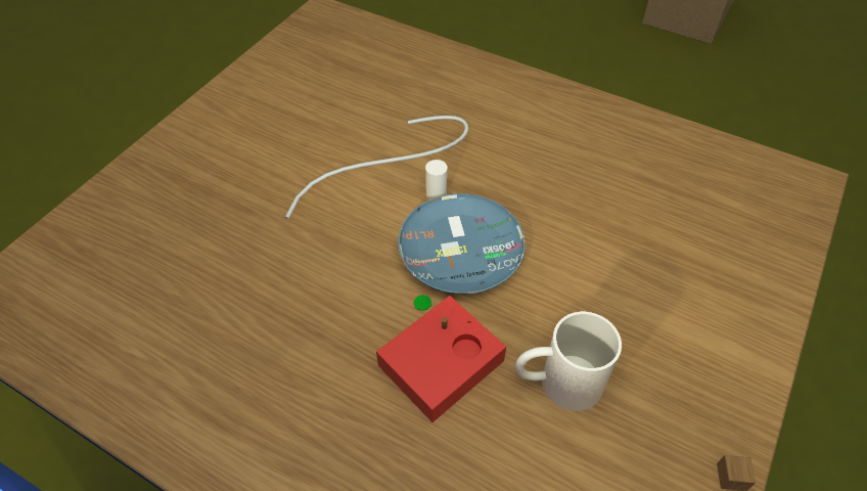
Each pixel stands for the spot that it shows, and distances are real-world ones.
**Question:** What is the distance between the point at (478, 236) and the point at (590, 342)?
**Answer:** Approx. 22.5 cm.

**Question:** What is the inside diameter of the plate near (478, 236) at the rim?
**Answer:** Approx. 16.4 cm.

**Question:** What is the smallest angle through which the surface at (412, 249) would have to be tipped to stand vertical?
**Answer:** Approx. 68 degrees.

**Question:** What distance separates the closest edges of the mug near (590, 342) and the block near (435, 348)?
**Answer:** Approx. 2.9 cm.

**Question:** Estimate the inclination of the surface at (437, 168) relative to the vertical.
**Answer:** Approx. 90 degrees.

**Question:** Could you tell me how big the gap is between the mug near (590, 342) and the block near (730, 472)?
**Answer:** Approx. 13.6 cm.

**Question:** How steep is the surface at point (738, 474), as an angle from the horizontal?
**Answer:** Approx. 0 degrees.

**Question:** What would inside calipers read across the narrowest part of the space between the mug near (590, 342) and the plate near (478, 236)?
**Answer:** Approx. 11.4 cm.

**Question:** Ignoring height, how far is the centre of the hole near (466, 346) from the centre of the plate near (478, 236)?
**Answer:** Approx. 16.9 cm.

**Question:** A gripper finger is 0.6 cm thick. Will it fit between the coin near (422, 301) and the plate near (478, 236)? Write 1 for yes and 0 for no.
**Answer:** 1

